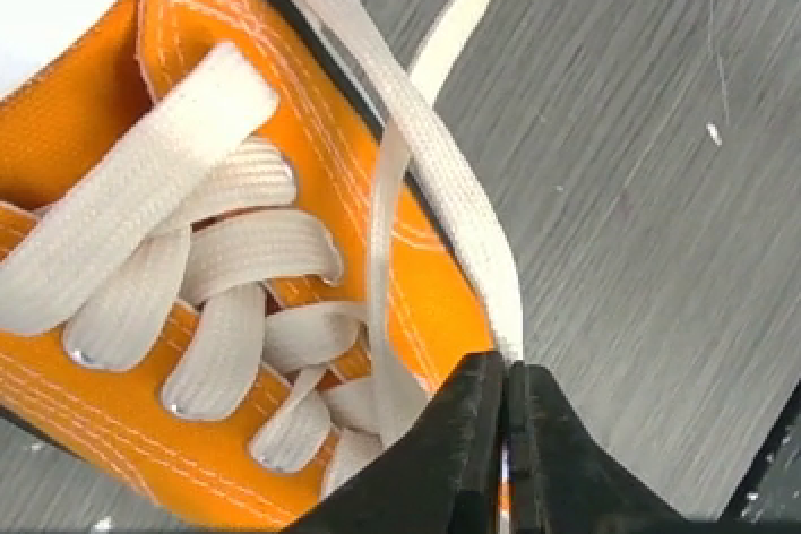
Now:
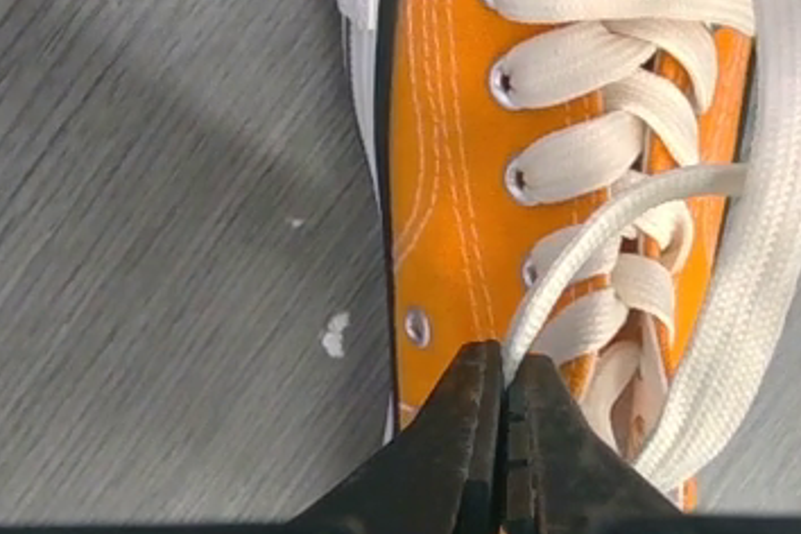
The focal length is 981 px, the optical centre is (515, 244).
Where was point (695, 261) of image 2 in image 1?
hidden
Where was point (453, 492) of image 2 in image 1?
on the gripper
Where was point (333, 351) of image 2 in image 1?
out of view
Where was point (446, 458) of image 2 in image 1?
on the gripper
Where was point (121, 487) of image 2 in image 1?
out of view
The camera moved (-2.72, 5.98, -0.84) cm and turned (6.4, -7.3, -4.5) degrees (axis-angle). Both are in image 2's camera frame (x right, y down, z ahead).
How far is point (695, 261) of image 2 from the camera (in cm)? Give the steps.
Same point in image 1: hidden, so can't triangulate
Estimated depth ~ 17.7 cm
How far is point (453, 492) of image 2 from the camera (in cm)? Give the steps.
Same point in image 1: it moves with the camera, so can't triangulate
Estimated depth ~ 8.8 cm
